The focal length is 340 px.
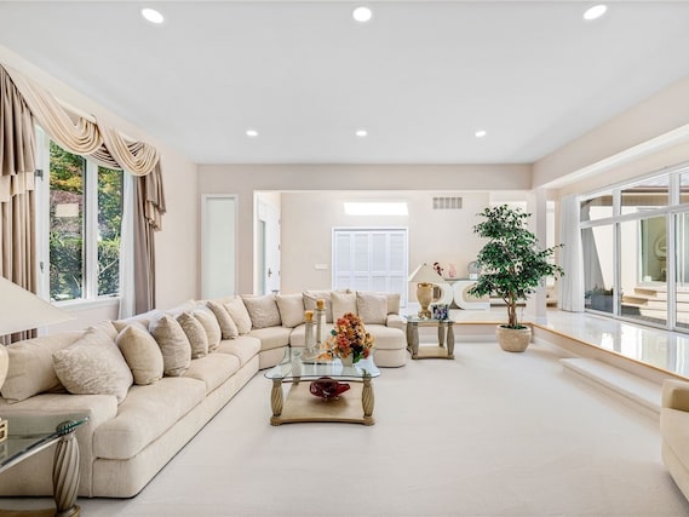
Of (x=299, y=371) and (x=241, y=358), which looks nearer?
(x=299, y=371)

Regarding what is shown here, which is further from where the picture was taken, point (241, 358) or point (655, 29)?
point (241, 358)

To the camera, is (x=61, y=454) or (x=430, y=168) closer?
(x=61, y=454)

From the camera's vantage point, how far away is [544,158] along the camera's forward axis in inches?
213

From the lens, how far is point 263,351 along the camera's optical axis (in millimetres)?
4092

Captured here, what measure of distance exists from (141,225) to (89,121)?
127cm

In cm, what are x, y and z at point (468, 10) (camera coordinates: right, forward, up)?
(82, 223, 164)

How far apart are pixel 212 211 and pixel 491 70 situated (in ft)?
15.7

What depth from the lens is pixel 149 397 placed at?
2232 millimetres

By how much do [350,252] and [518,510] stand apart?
7027 millimetres

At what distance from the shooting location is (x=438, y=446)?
7.63ft

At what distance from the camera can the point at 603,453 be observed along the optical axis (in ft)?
7.23

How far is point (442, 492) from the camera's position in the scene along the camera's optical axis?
6.12ft

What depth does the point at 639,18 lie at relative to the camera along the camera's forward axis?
7.46 feet

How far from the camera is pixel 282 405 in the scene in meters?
2.74

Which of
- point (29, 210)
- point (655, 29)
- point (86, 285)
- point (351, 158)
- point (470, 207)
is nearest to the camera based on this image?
point (655, 29)

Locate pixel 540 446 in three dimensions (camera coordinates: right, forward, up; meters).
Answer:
(1.36, 2.30, -1.29)

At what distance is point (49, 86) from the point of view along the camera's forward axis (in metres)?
3.20

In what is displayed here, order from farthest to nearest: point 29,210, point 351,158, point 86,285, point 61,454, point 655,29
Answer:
point 351,158 > point 86,285 > point 29,210 > point 655,29 > point 61,454

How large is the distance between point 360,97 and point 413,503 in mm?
3364

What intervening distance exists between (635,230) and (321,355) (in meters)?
6.15

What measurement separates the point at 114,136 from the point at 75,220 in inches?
37.5

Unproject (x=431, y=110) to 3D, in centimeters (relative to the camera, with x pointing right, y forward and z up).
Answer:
(97, 374, 163)
